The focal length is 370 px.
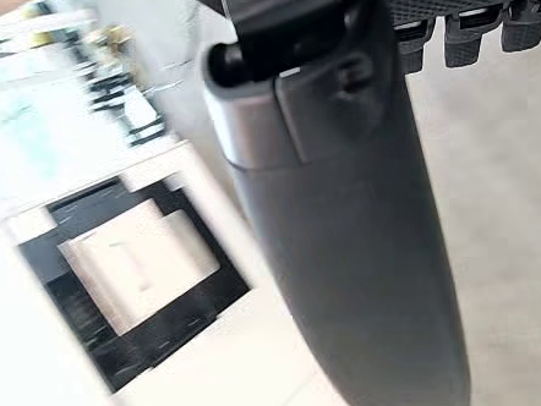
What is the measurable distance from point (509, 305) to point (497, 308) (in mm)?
28

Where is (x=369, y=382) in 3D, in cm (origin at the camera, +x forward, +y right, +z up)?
(7.1, 1.9, -3.4)

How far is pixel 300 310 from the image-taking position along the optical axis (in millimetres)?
64

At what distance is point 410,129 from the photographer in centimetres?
5.0

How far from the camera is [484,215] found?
2.273 feet

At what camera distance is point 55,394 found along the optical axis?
123.4 centimetres

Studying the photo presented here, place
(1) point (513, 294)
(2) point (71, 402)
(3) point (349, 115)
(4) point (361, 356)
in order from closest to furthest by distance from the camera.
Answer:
1. (3) point (349, 115)
2. (4) point (361, 356)
3. (1) point (513, 294)
4. (2) point (71, 402)

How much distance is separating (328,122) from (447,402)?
2.52 inches

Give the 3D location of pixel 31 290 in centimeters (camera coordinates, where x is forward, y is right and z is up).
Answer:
(132.2, -79.2, -28.8)

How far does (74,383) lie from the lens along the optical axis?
127.0cm

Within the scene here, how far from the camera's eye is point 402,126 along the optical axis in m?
0.048

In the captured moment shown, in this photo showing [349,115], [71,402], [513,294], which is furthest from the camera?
[71,402]

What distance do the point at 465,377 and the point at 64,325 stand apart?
148.6 cm

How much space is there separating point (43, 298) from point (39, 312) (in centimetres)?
4.3

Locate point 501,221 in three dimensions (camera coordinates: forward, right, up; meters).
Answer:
(0.674, 0.439, -0.036)

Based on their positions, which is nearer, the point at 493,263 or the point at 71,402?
the point at 493,263

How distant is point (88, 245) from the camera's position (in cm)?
143.2

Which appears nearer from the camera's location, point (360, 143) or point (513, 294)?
point (360, 143)

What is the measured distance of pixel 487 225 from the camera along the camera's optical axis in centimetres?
69.7

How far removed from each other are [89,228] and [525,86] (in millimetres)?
1441

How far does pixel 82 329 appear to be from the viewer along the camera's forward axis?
1.334m

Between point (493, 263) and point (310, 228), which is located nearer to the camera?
point (310, 228)

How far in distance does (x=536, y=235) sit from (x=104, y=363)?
4.396 feet
